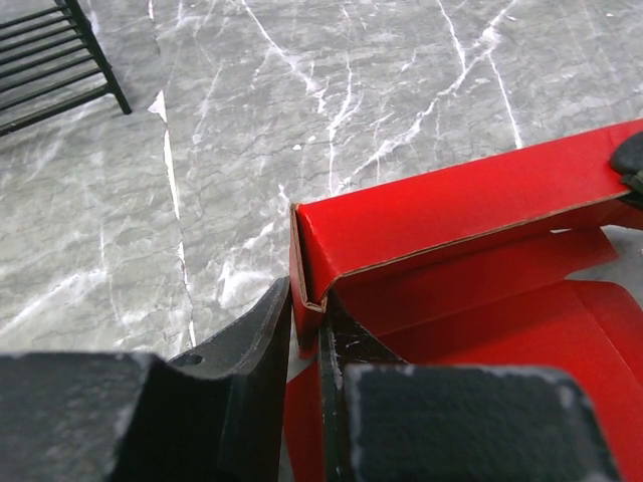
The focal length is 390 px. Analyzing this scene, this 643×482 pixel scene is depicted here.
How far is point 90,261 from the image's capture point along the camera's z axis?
0.180 m

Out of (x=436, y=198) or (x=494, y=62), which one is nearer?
(x=436, y=198)

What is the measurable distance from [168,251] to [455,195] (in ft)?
0.447

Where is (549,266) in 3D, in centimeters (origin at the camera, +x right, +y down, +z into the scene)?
(10.5, 1.1, 17.8)

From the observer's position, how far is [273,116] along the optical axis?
0.757 ft

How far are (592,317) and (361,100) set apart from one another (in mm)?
167

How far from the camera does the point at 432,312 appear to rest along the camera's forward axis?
0.164 meters

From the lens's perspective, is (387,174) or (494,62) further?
(494,62)

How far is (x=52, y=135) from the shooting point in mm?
221

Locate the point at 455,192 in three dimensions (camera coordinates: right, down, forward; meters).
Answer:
(0.033, -0.013, 0.097)

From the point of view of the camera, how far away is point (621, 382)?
6.04 inches

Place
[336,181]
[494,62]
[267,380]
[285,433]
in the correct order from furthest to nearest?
[494,62] → [336,181] → [285,433] → [267,380]

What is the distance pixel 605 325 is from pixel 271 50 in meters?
0.247

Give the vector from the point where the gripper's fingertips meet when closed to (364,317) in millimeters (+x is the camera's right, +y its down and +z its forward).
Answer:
(24, 13, 12)

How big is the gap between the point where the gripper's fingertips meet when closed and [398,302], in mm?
43

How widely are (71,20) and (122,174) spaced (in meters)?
0.149

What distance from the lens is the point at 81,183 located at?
8.00 inches

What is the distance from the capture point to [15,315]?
166 millimetres

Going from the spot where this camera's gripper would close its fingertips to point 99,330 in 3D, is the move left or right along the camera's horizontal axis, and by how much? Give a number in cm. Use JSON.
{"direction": "left", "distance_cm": 8.6}

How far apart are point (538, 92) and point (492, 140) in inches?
2.27

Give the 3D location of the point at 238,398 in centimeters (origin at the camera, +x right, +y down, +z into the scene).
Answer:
(-1.2, 2.3, 5.8)

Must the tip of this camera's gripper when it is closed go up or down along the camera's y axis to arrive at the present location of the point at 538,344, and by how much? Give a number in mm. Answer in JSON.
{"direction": "down", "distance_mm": 24}

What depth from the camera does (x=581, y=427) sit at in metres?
0.031

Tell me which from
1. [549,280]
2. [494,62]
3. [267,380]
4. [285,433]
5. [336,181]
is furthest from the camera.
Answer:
[494,62]

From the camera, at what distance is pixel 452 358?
156 millimetres

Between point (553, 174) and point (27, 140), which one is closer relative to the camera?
point (553, 174)

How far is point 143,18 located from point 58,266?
204 mm
